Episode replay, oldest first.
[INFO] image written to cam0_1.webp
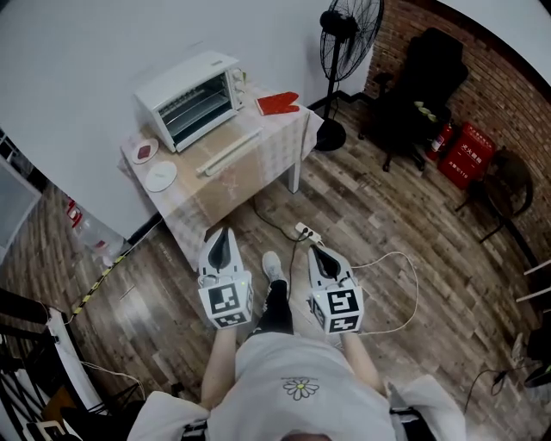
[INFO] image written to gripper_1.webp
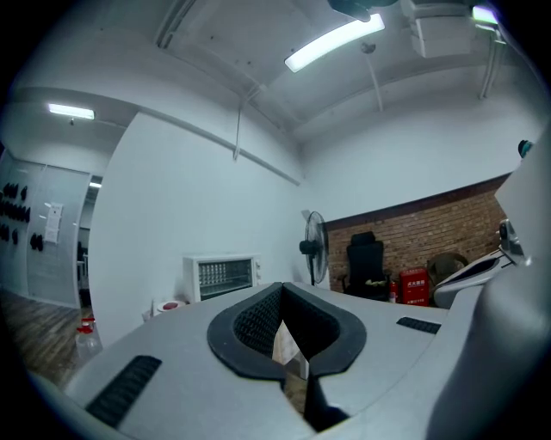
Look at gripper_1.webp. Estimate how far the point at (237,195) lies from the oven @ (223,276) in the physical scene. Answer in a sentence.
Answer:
The distance of the oven @ (223,276) from the point at (237,195) is about 0.74 m.
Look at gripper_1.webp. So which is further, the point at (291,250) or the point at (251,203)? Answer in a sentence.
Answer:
Comparing the point at (251,203) and the point at (291,250), the more distant object is the point at (291,250).
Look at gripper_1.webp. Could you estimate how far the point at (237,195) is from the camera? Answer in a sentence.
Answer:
Looking through the camera, the point at (237,195) is about 1.22 m away.
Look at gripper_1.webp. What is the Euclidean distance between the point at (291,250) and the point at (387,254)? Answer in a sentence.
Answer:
The estimated distance from the point at (387,254) to the point at (291,250) is 1.37 m.
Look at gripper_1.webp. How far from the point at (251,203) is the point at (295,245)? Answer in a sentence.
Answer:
The straight-line distance between the point at (295,245) and the point at (251,203) is 0.84 m.
